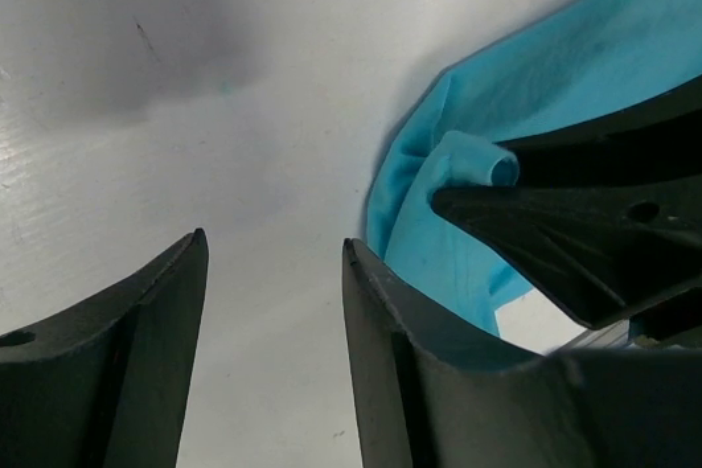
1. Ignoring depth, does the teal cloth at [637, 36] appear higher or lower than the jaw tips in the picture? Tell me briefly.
In the picture, the teal cloth at [637, 36] appears higher than the jaw tips.
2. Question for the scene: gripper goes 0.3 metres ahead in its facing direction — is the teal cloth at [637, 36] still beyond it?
No.
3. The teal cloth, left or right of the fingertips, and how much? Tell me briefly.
My estimate is 0.191 metres right.
